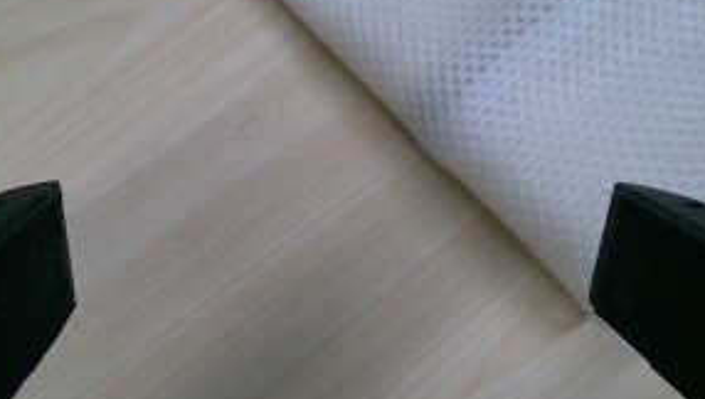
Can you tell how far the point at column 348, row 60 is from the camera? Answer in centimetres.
Looks like 19.3 cm.

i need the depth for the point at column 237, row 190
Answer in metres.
Approximately 0.177 m.

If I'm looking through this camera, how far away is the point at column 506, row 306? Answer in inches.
7.1 in, roughly.

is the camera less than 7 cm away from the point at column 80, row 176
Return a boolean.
False

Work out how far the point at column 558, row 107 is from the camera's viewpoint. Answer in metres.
I'd say 0.191 m.

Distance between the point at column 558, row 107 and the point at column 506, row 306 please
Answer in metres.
Roughly 0.070 m.

